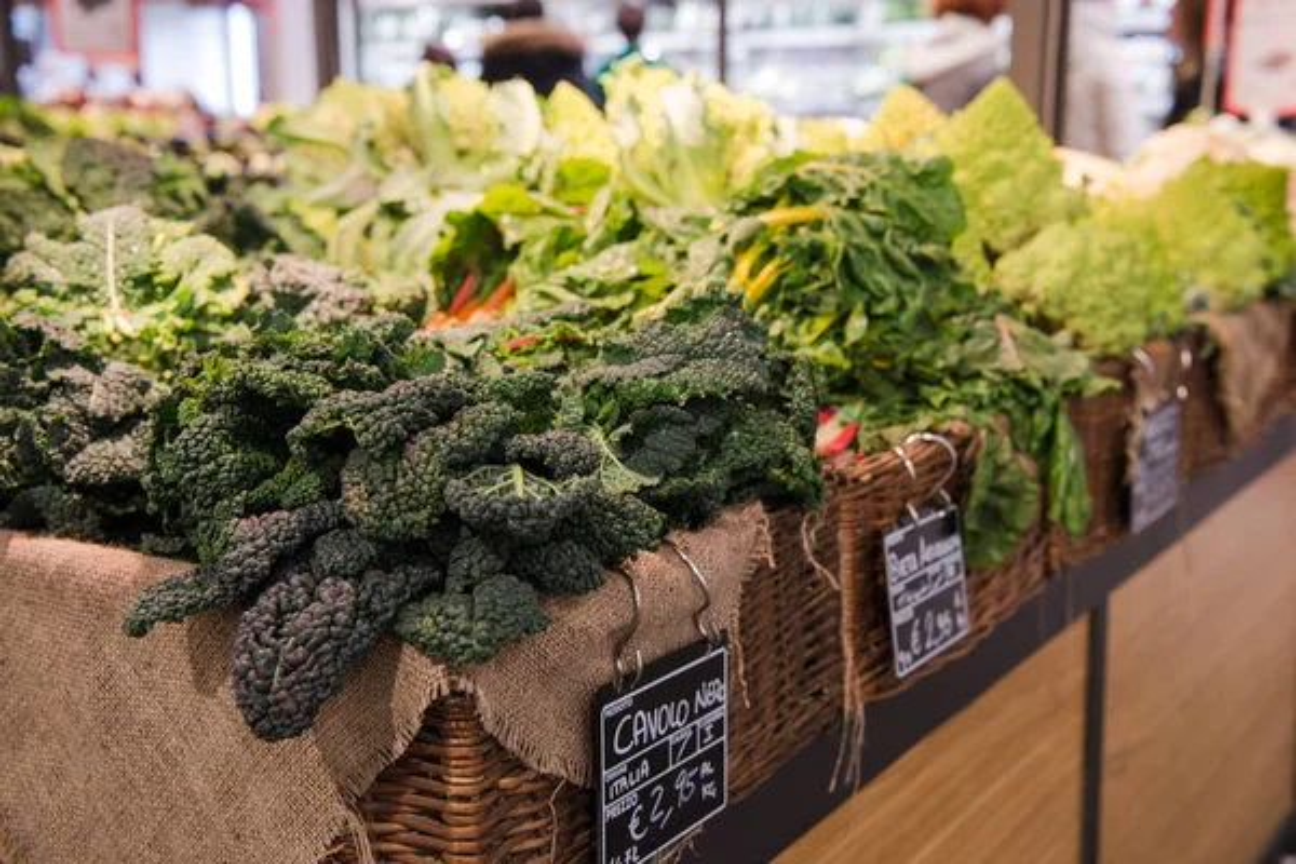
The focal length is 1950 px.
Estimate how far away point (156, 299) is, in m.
1.74
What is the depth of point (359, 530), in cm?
125.3
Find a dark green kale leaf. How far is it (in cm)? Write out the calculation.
Location: (471, 621)
Edge pixels: (400, 636), (538, 605)
Apparent size = √((538 - 400)² + (636 - 605)²) = 141 px
True size ≈ 8.7 cm
Distance from the camera = focal length × true size / apparent size = 1950 × 8.7 / 141 = 120.3 cm
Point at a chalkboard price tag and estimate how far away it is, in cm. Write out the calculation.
Location: (925, 586)
Edge pixels: (919, 668), (932, 508)
Apparent size = √((932 - 919)² + (668 - 508)²) = 161 px
True size ≈ 13.9 cm
Distance from the camera = focal length × true size / apparent size = 1950 × 13.9 / 161 = 168.4 cm
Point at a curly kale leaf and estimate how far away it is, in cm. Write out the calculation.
Location: (232, 567)
Edge pixels: (124, 629), (340, 504)
Apparent size = √((340 - 124)² + (629 - 504)²) = 250 px
True size ≈ 15.7 cm
Distance from the camera = focal length × true size / apparent size = 1950 × 15.7 / 250 = 122.5 cm
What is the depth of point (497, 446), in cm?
128.6
